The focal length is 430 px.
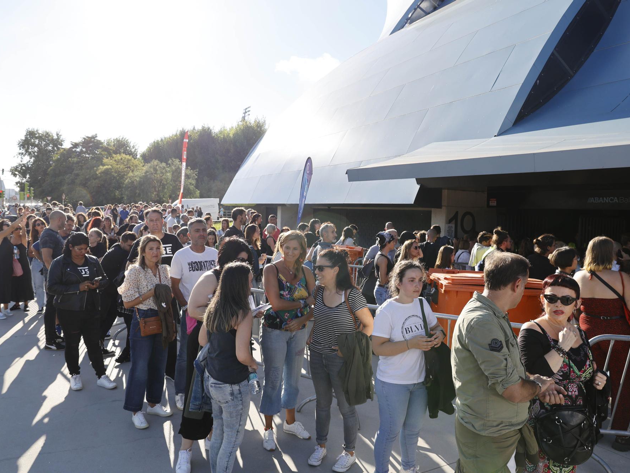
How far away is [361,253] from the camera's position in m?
10.5

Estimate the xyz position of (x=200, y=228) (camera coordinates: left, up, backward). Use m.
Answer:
(1.36, 0.09, -5.08)

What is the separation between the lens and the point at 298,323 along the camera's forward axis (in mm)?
4060

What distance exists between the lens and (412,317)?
3.35m

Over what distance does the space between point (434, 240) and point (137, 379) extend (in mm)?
6275

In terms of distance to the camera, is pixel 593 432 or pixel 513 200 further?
pixel 513 200

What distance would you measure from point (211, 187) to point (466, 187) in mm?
48084

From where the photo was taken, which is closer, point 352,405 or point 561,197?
point 352,405

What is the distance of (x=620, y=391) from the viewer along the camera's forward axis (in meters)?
4.48

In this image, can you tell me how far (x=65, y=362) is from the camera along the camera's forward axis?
20.8 feet

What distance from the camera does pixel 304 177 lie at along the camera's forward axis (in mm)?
8786

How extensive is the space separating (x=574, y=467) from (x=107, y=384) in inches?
199

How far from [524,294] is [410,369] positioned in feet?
9.93

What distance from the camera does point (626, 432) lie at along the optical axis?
4204 millimetres

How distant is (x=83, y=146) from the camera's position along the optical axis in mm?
58608

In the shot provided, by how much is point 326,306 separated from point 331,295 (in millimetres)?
119

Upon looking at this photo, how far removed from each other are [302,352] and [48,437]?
105 inches

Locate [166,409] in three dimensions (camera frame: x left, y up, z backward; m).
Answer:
(1.66, -1.93, -4.79)

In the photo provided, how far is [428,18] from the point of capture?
21758 mm

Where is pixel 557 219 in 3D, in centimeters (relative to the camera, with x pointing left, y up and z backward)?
(-682, 49, -1228)

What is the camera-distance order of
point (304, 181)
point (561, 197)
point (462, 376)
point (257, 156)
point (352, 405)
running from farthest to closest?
point (257, 156), point (561, 197), point (304, 181), point (352, 405), point (462, 376)

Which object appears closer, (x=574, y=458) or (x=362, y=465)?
(x=574, y=458)

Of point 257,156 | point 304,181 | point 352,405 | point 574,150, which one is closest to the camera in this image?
point 352,405
